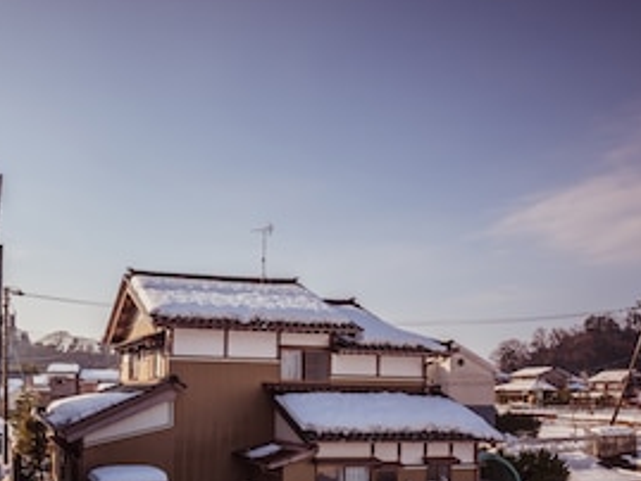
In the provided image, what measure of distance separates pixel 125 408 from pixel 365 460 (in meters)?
7.52

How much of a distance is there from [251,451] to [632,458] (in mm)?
24373

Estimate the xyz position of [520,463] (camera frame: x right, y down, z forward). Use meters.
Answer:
(6.76, 7.96, 24.59)

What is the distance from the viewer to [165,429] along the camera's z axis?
63.7 feet

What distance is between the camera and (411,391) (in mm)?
24438

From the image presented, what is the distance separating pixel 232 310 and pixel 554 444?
25349mm

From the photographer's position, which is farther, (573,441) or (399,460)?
(573,441)

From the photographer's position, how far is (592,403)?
77.9 m

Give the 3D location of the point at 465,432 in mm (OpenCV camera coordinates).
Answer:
(4359, 6119, 21629)

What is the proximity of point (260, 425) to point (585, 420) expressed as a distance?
145 ft

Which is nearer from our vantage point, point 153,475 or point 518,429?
point 153,475

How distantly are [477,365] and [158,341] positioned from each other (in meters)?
25.7

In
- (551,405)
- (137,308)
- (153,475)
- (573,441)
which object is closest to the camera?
(153,475)

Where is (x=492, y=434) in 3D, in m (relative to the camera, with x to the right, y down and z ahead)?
(5.17, 6.22, 21.88)

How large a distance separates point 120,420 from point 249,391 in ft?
15.1

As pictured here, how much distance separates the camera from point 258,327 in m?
21.7

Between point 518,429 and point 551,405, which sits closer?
point 518,429

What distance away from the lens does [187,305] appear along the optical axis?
21.5 m

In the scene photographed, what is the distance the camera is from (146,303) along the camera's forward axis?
21.2 m

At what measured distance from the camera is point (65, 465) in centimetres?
2122

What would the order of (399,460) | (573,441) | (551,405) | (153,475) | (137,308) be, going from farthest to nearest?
(551,405) > (573,441) > (137,308) > (399,460) > (153,475)

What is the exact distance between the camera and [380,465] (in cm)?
2040

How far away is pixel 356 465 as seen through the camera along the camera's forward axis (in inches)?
788
